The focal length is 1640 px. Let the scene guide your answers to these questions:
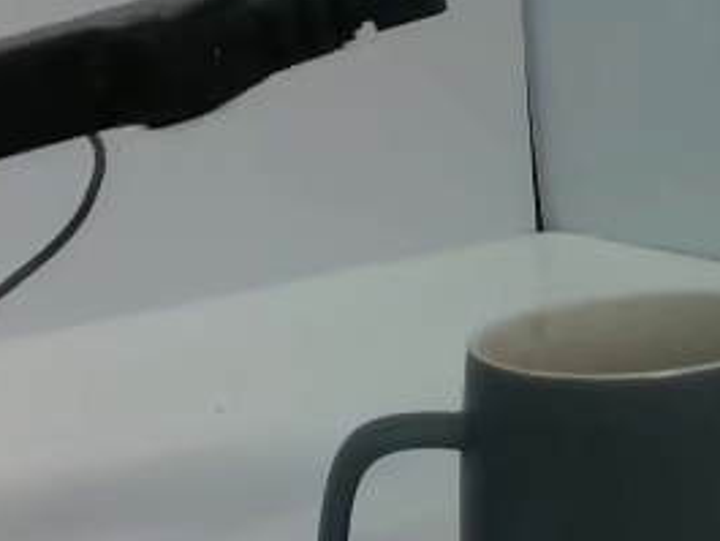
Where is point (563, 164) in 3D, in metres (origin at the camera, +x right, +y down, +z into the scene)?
(0.119, -0.062, 0.957)

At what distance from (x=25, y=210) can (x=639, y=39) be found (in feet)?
1.087

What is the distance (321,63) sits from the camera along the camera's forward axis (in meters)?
0.906

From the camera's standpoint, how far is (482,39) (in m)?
0.949

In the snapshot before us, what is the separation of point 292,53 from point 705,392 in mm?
156

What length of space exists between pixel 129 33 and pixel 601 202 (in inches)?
21.19

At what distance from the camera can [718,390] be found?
1.155ft

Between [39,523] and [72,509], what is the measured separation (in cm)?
1.3

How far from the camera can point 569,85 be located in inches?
36.83

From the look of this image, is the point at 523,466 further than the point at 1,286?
No

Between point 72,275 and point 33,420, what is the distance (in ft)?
0.575

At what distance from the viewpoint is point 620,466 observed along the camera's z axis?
356mm

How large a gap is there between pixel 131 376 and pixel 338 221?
20.9 centimetres

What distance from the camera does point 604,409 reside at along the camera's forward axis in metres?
0.355

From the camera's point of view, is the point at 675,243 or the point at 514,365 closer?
the point at 514,365

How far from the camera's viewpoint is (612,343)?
1.321 feet

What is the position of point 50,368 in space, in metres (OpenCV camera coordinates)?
(-0.144, 0.045, 0.787)

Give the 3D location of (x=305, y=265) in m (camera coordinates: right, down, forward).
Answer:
(-0.030, -0.003, 0.921)

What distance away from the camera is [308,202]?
916mm

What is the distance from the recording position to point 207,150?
884mm
